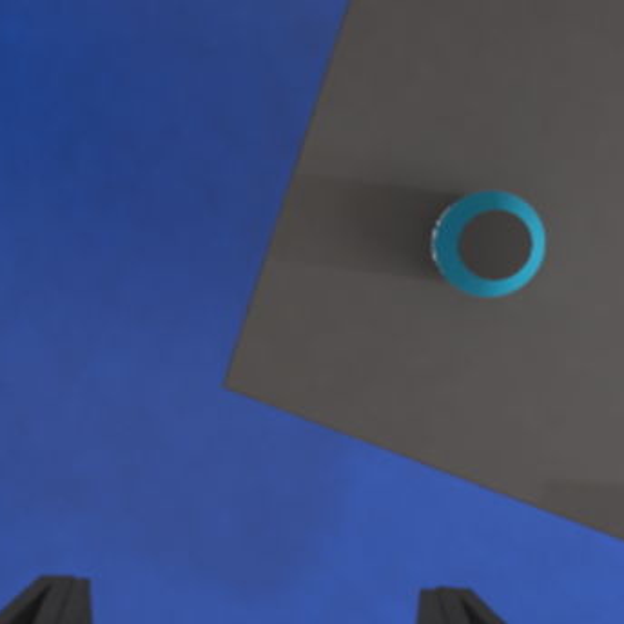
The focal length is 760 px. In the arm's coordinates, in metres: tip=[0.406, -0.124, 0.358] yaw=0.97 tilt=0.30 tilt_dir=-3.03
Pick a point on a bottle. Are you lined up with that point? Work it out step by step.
Bottle: pixel (488, 243)
Where the gripper would land: (390, 303)
Error right in the picture ≈ 0.044 m
Error up in the picture ≈ 0.037 m
Picture right, in the arm's axes = (cos(yaw), sin(yaw)) = (cos(0.97), sin(0.97)) = (0.565, 0.825)
Picture up, in the arm's axes = (-sin(yaw), cos(yaw)) = (-0.825, 0.565)
Move = error right × picture right + error up × picture up = 0.044 × (0.565, 0.825) + 0.037 × (-0.825, 0.565) = (-0.006, 0.057) m
Target = tip + move = (0.406, -0.124) + (-0.006, 0.057) = (0.400, -0.067) m
Length of the move = √((-0.006)² + 0.057²) = 0.057 m
Lined up (within 0.02 m)? 0.057 ≥ 0.02, so no
